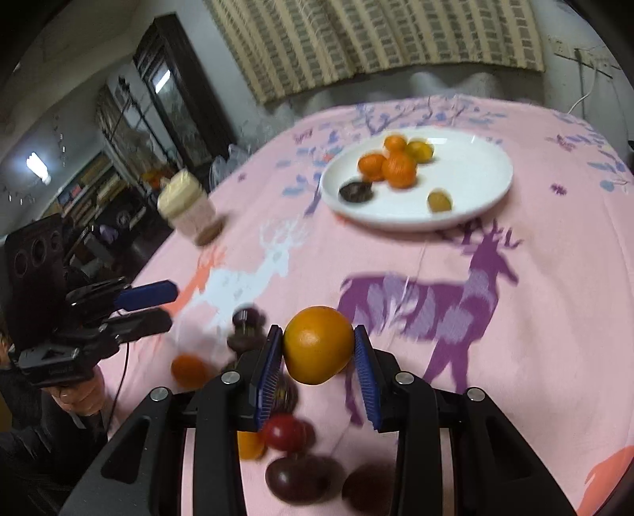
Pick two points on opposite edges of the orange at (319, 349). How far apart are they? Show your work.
Physical size ≈ 4.0 cm
Edge pixels: (319, 305), (319, 384)
Apparent size = 384 − 305 = 79 px
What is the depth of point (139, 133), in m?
1.532
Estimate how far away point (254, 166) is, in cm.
54.6
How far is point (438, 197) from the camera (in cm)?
21.9
